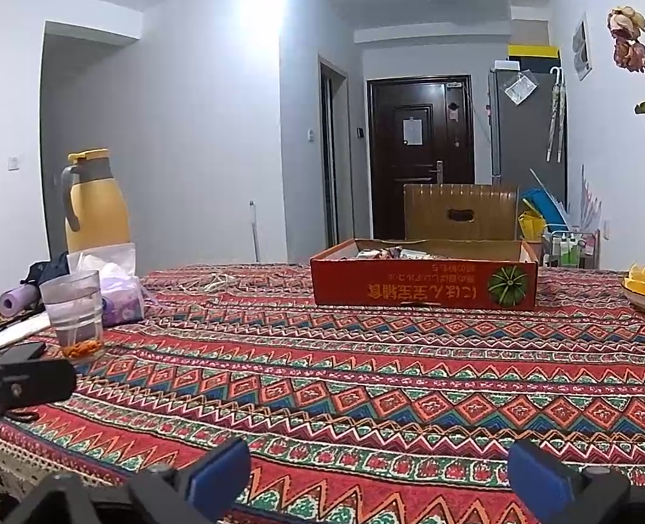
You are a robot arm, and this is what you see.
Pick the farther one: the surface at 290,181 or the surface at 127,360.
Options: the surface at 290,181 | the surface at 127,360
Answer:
the surface at 290,181
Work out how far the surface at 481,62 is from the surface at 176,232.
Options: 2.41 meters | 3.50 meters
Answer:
3.50 meters
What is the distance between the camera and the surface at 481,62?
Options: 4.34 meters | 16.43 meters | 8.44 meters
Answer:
4.34 meters
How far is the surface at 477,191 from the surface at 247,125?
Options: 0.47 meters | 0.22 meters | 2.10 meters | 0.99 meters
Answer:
2.10 meters
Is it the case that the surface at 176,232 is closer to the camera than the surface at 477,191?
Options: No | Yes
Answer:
No
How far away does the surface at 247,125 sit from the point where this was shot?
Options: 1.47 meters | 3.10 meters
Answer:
3.10 meters
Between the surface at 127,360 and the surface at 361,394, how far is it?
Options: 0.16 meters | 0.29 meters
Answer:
0.29 meters
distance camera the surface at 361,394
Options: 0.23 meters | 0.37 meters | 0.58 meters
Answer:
0.37 meters
